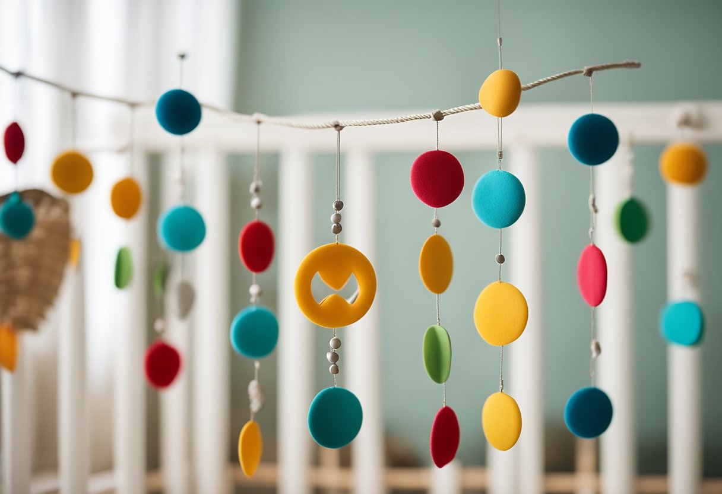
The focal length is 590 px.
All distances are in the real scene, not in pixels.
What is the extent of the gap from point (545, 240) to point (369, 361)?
2.10 ft

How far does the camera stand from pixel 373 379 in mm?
896

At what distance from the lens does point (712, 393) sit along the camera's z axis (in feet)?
4.21

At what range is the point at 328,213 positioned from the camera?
1.42 meters

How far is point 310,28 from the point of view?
1.44 meters

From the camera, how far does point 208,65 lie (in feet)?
4.52

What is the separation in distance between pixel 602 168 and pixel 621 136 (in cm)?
7

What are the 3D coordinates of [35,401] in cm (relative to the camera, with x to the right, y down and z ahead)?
(-61, 29, 111)

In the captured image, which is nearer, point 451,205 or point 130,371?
point 130,371

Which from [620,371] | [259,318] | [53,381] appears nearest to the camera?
[259,318]

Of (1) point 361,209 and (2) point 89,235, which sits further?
(2) point 89,235

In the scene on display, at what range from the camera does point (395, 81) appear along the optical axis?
4.66 feet

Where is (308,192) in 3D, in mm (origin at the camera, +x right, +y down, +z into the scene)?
(-82, -85, 929)

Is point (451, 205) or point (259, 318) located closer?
point (259, 318)

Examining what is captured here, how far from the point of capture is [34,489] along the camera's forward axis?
1.00m

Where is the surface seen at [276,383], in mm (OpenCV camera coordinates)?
(-201, 325, 1413)

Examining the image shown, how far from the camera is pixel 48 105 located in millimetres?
1066

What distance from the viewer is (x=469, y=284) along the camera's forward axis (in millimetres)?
1358

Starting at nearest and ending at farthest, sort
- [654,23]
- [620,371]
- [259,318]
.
[259,318], [620,371], [654,23]

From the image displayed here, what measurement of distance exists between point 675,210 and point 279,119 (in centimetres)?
60

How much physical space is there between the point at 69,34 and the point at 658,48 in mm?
1239

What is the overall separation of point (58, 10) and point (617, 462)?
48.0 inches

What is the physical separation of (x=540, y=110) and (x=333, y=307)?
0.54 m
